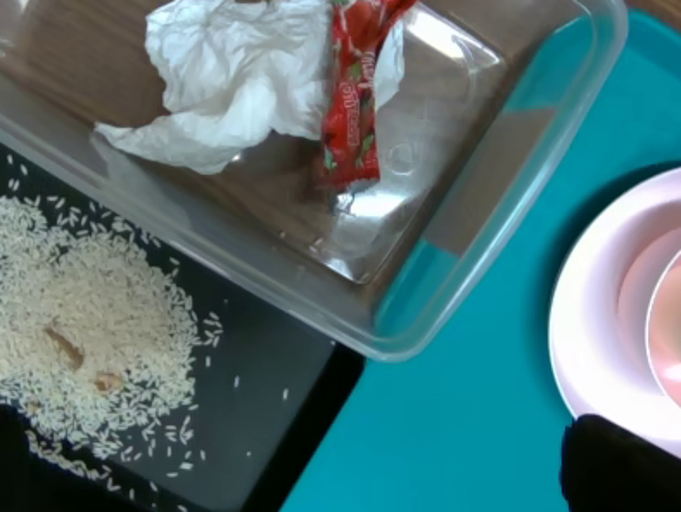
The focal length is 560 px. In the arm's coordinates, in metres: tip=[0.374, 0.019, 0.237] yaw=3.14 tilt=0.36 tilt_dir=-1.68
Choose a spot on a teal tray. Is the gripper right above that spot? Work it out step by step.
Teal tray: at (431, 471)
Going straight down, the gripper lands at: (282, 279)
Gap right in the picture ≈ 0.095 m
Gap up in the picture ≈ -0.138 m
Picture right, in the arm's axes = (cos(yaw), sin(yaw)) = (cos(3.14), sin(3.14)) = (-1.000, 0.002)
Picture up, in the arm's axes = (-sin(yaw), cos(yaw)) = (-0.002, -1.000)
Move = gap right · picture right + gap up · picture up = 0.095 · (-1.000, 0.002) + (-0.138) · (-0.002, -1.000) = (-0.095, 0.138) m
Goal = tip + move = (0.374, 0.019) + (-0.095, 0.138) = (0.279, 0.157) m
Distance to move = √((-0.095)² + 0.138²) = 0.168 m
Lined up (within 0.02 m)? 0.168 ≥ 0.02, so no
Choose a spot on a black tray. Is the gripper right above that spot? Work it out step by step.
Black tray: at (273, 352)
Going straight down, the gripper lands at: (282, 279)
Gap right in the picture ≈ -0.004 m
Gap up in the picture ≈ -0.060 m
Picture right, in the arm's axes = (cos(yaw), sin(yaw)) = (cos(3.14), sin(3.14)) = (-1.000, 0.002)
Picture up, in the arm's axes = (-sin(yaw), cos(yaw)) = (-0.002, -1.000)
Move = gap right · picture right + gap up · picture up = -0.004 · (-1.000, 0.002) + (-0.060) · (-0.002, -1.000) = (0.004, 0.060) m
Goal = tip + move = (0.374, 0.019) + (0.004, 0.060) = (0.378, 0.079) m
Distance to move = √(0.004² + 0.060²) = 0.060 m
Lined up (within 0.02 m)? 0.060 ≥ 0.02, so no
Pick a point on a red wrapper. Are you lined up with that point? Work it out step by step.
Red wrapper: at (370, 0)
Going straight down, the gripper lands at: (282, 279)
Gap right in the picture ≈ 0.047 m
Gap up in the picture ≈ 0.140 m
Picture right, in the arm's axes = (cos(yaw), sin(yaw)) = (cos(3.14), sin(3.14)) = (-1.000, 0.002)
Picture up, in the arm's axes = (-sin(yaw), cos(yaw)) = (-0.002, -1.000)
Move = gap right · picture right + gap up · picture up = 0.047 · (-1.000, 0.002) + 0.140 · (-0.002, -1.000) = (-0.047, -0.140) m
Goal = tip + move = (0.374, 0.019) + (-0.047, -0.140) = (0.327, -0.121) m
Distance to move = √((-0.047)² + (-0.140)²) = 0.148 m
Lined up (within 0.02 m)? 0.148 ≥ 0.02, so no
